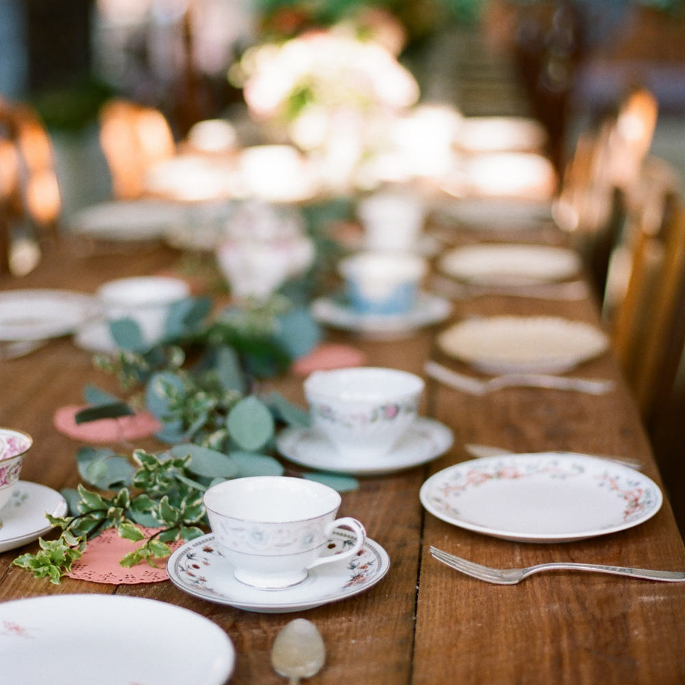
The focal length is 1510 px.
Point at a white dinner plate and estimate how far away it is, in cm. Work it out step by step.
Location: (540, 497)
Endpoints: (419, 495), (662, 499)
Apparent size = √((662 - 419)² + (499 - 495)²) = 243 px
Real size ≈ 19.0 cm
Depth = focal length · real size / apparent size = 1510 · 19.0 / 243 = 118.1 cm
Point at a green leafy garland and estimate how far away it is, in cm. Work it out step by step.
Location: (188, 421)
Endpoints: (51, 580), (289, 301)
Apparent size = √((289 - 51)² + (580 - 301)²) = 367 px
Real size ≈ 30.8 cm
Depth = focal length · real size / apparent size = 1510 · 30.8 / 367 = 126.7 cm
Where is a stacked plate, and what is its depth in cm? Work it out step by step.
Location: (522, 344)
Endpoints: (438, 342), (607, 344)
Apparent size = √((607 - 438)² + (344 - 342)²) = 169 px
Real size ≈ 18.4 cm
Depth = focal length · real size / apparent size = 1510 · 18.4 / 169 = 164.4 cm
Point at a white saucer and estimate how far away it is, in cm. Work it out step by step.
Location: (308, 594)
Endpoints: (170, 577), (386, 571)
Apparent size = √((386 - 170)² + (577 - 571)²) = 216 px
Real size ≈ 14.8 cm
Depth = focal length · real size / apparent size = 1510 · 14.8 / 216 = 103.5 cm
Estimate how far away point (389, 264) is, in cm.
180.7
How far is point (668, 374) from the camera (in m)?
1.797
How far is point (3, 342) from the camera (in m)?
1.649
